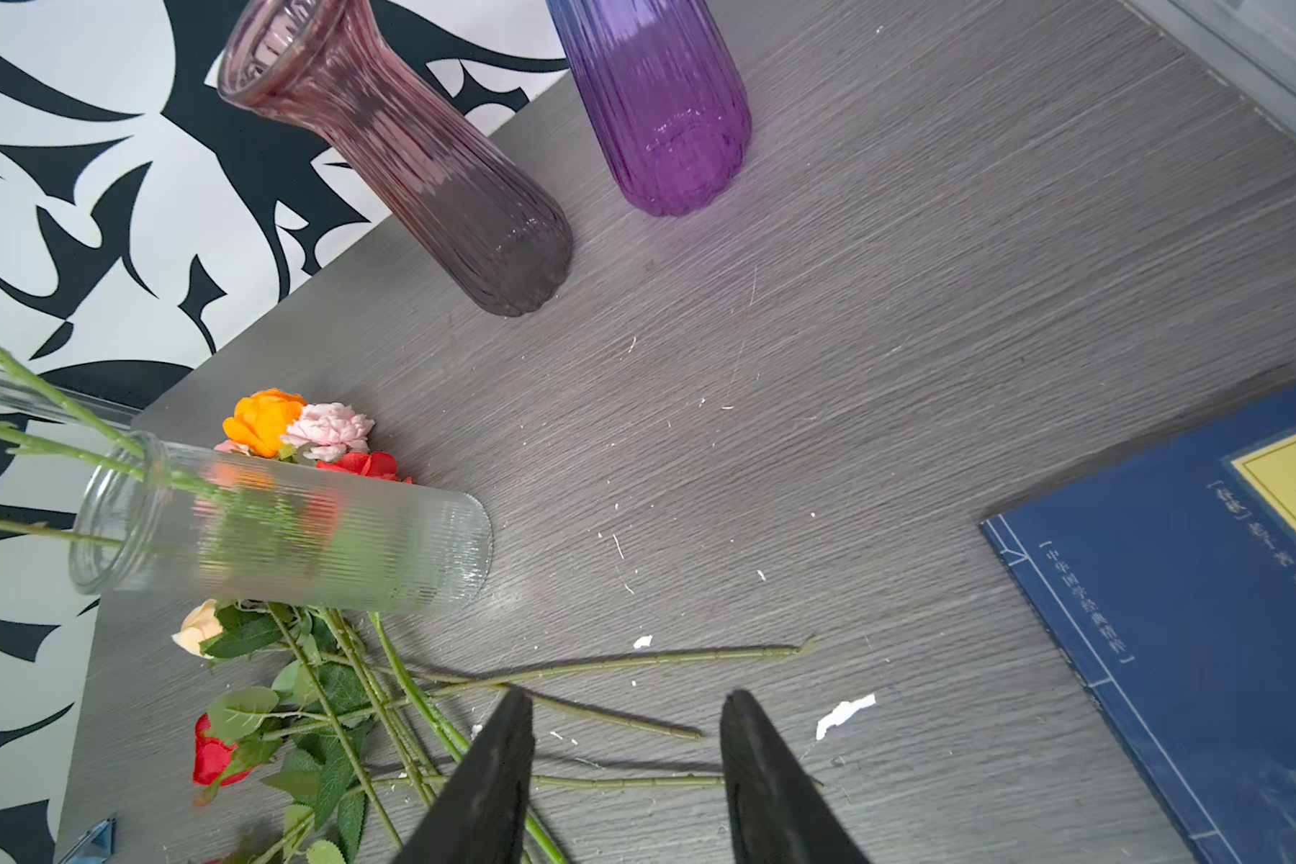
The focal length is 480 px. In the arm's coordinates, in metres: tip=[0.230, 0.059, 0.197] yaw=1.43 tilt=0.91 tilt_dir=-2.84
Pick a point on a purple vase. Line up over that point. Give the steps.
Purple vase: pixel (657, 79)
Going straight down, the gripper lands at: (804, 649)
Offset right in the picture ≈ -0.030 m
Offset up in the picture ≈ 0.292 m
Picture right, in the arm's axes = (cos(yaw), sin(yaw)) = (cos(1.43), sin(1.43)) = (0.140, 0.990)
Picture up, in the arm's axes = (-sin(yaw), cos(yaw)) = (-0.990, 0.140)
Move = offset right × picture right + offset up × picture up = -0.030 × (0.140, 0.990) + 0.292 × (-0.990, 0.140) = (-0.293, 0.011) m
Target = tip + move = (0.230, 0.059) + (-0.293, 0.011) = (-0.063, 0.070) m
Length of the move = √((-0.293)² + 0.011²) = 0.293 m
Lined up to begin with (within 0.02 m)? 0.293 ≥ 0.02, so no
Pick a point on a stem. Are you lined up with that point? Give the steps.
Stem: pixel (288, 637)
Going straight down, the gripper lands at: (804, 649)
Offset right in the picture ≈ -0.404 m
Offset up in the picture ≈ 0.001 m
Picture right, in the arm's axes = (cos(yaw), sin(yaw)) = (cos(1.43), sin(1.43)) = (0.140, 0.990)
Picture up, in the arm's axes = (-sin(yaw), cos(yaw)) = (-0.990, 0.140)
Move = offset right × picture right + offset up × picture up = -0.404 × (0.140, 0.990) + 0.001 × (-0.990, 0.140) = (-0.058, -0.400) m
Target = tip + move = (0.230, 0.059) + (-0.058, -0.400) = (0.172, -0.341) m
Length of the move = √((-0.058)² + (-0.400)²) = 0.404 m
Lined up (within 0.02 m)? 0.404 ≥ 0.02, so no
